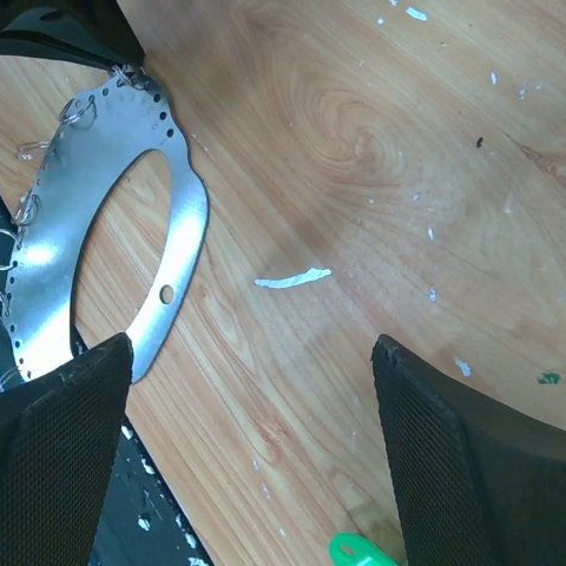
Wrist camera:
How far away from the viewer does the metal plate located at (118, 124) sit, in m? A rough figure will do.
0.25 m

Tell me the sideways distance I'd have to cover to line up with the metal plate located at (118, 124). [m] A rough figure will do.
Left: 0.07 m

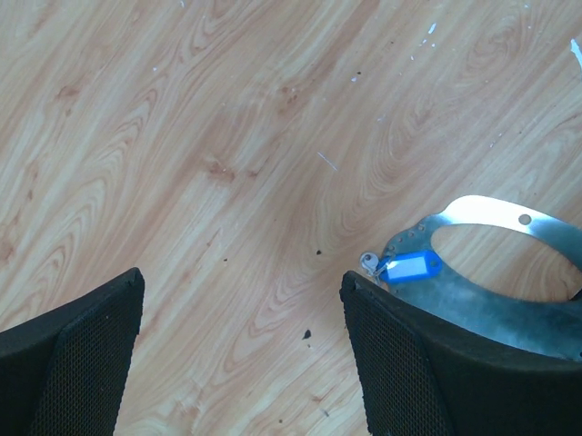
How far away from the viewer does the metal plate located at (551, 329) sit, in m? A rough figure will do.
0.30 m

Tell me the sideways distance I'd have to cover to line up with the metal plate. [m] A rough figure will do.
Right: 0.24 m

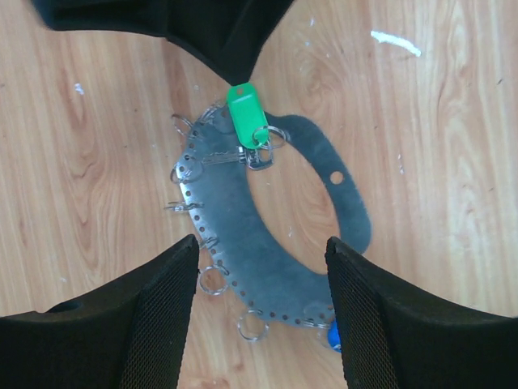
How far away from the viewer does the green key sit, in m? A rough figure will do.
0.24 m

